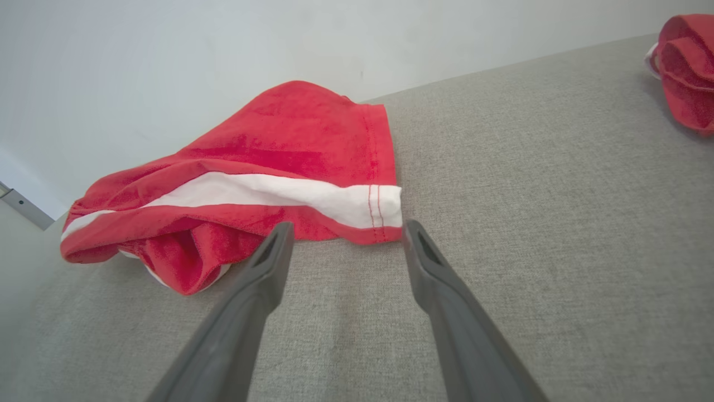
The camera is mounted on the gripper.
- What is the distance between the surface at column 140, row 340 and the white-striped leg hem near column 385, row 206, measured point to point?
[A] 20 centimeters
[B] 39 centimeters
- [A]
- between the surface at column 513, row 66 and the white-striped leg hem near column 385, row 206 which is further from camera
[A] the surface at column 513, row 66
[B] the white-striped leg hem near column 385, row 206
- [A]
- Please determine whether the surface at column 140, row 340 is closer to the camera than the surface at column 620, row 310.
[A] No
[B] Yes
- [A]
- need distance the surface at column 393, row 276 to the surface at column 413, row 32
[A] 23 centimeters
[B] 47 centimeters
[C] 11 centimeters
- [B]
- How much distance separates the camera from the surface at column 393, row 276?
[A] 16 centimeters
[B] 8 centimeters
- [A]
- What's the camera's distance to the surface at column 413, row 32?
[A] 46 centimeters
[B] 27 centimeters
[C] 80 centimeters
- [A]
